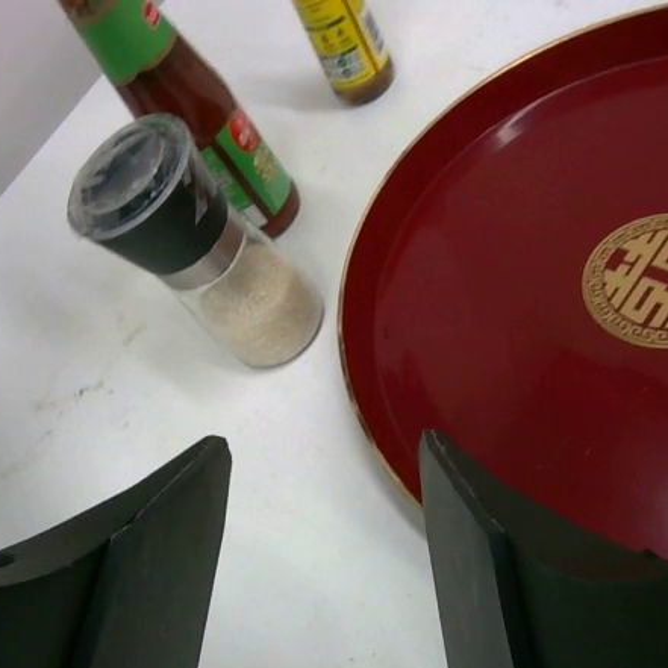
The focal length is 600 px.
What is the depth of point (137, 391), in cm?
37.5
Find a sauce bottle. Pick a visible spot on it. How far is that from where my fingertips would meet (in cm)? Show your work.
Where the fingertips would meet: at (323, 446), depth ≈ 14.9 cm
Sauce bottle: at (346, 38), depth ≈ 36.2 cm
Forward = object depth − fingertip depth = 36.2 − 14.9 = 21.3 cm
Right of the fingertips ≈ 0.7 cm
Down from the fingertips ≈ -22.1 cm
Straight-line distance = √(forward² + right² + down²) = √(21.3² + 0.7² + (-22.1)²) = 30.7 cm
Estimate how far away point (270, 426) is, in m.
0.321
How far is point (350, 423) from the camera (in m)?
0.302
